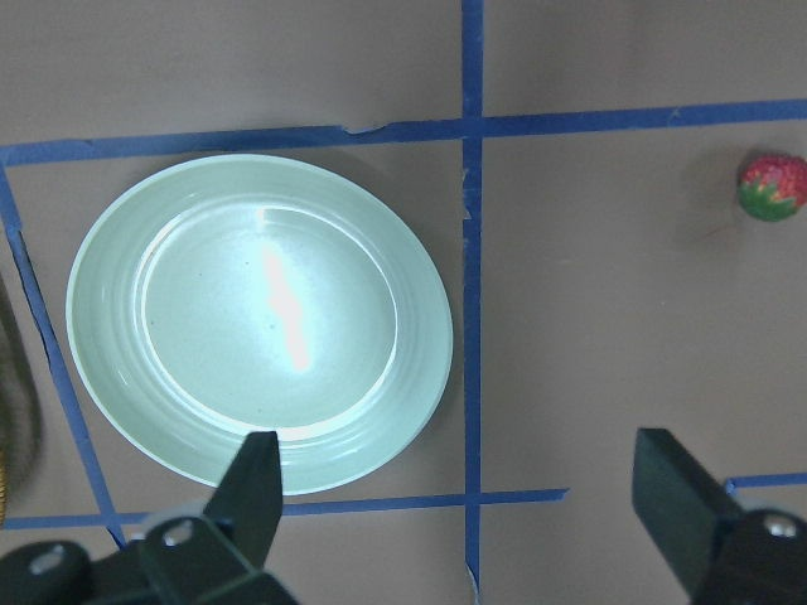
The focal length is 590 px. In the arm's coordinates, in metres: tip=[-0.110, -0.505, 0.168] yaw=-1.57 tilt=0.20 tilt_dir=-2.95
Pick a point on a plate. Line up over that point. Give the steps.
Plate: pixel (250, 295)
Spot straight below the gripper: (430, 265)
Gap right in the picture ≈ -0.096 m
Gap up in the picture ≈ -0.020 m
Picture right, in the arm's axes = (cos(yaw), sin(yaw)) = (cos(-1.57), sin(-1.57)) = (0.001, -1.000)
Picture up, in the arm's axes = (-sin(yaw), cos(yaw)) = (1.000, 0.001)
Move = gap right × picture right + gap up × picture up = -0.096 × (0.001, -1.000) + (-0.020) × (1.000, 0.001) = (-0.020, 0.096) m
Goal = tip + move = (-0.110, -0.505) + (-0.020, 0.096) = (-0.130, -0.409) m
Length of the move = √((-0.020)² + 0.096²) = 0.098 m
Lined up before moving (within 0.02 m)? 0.098 ≥ 0.02, so no
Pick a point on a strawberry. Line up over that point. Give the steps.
Strawberry: pixel (774, 179)
Spot straight below the gripper: (430, 265)
Gap right in the picture ≈ 0.163 m
Gap up in the picture ≈ 0.038 m
Picture right, in the arm's axes = (cos(yaw), sin(yaw)) = (cos(-1.57), sin(-1.57)) = (0.001, -1.000)
Picture up, in the arm's axes = (-sin(yaw), cos(yaw)) = (1.000, 0.001)
Move = gap right × picture right + gap up × picture up = 0.163 × (0.001, -1.000) + 0.038 × (1.000, 0.001) = (0.038, -0.163) m
Goal = tip + move = (-0.110, -0.505) + (0.038, -0.163) = (-0.072, -0.668) m
Length of the move = √(0.038² + (-0.163)²) = 0.167 m
Lined up before moving (within 0.02 m)? 0.167 ≥ 0.02, so no
